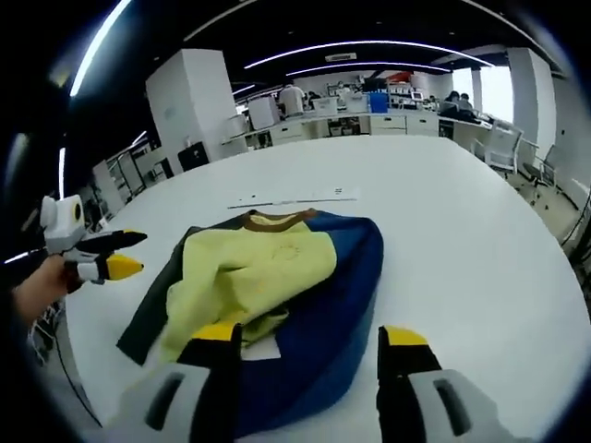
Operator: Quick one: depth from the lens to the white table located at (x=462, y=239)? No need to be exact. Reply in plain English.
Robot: From where the picture was taken, the white table located at (x=462, y=239) is about 210 millimetres away.
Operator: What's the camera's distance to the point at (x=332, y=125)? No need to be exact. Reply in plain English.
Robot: Measured from the camera, the point at (x=332, y=125) is 4038 millimetres away.
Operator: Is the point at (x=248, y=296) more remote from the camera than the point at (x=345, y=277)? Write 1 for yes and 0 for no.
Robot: 0
